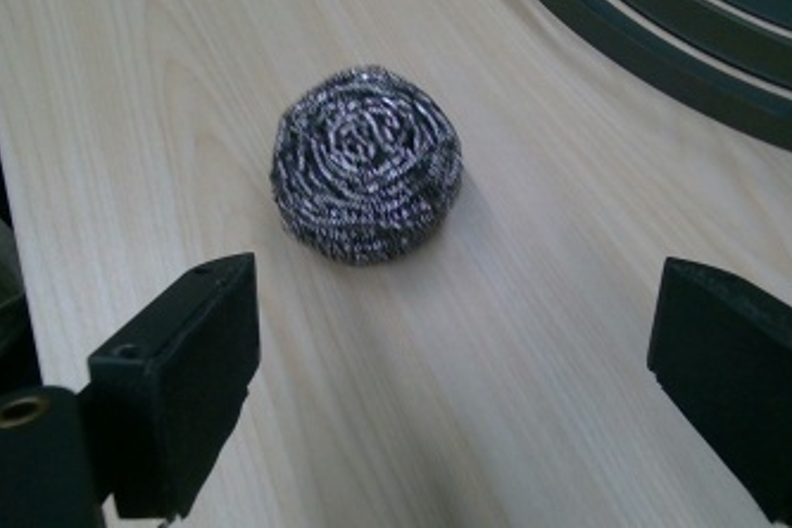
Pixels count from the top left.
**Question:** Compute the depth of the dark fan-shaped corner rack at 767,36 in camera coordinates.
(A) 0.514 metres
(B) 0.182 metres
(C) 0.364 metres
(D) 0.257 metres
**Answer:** B

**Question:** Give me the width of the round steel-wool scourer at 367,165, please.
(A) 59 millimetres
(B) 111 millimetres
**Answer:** A

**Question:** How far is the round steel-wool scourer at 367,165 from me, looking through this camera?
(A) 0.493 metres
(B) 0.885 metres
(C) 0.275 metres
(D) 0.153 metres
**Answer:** D

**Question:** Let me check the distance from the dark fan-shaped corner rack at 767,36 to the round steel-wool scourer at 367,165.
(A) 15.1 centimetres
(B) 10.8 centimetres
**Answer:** A

